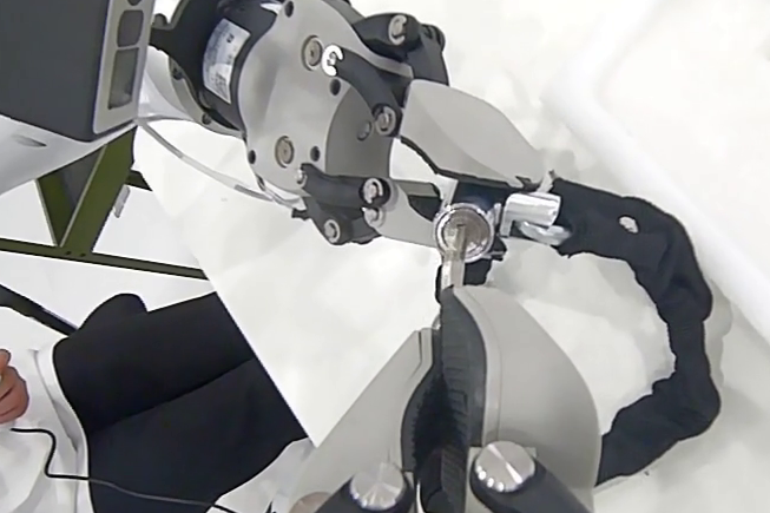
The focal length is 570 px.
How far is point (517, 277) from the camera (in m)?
0.322
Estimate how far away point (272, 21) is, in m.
0.225
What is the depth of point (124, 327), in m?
0.814
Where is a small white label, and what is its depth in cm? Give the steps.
Pixel: (228, 39)
Endpoints: (214, 94), (232, 24)
Size in the image = sqrt((232 - 214)**2 + (94 - 24)**2) = 72 px
True size ~ 3.0 cm
Depth = focal length * true size / size in the image = 570 * 3.0 / 72 = 23.8 cm
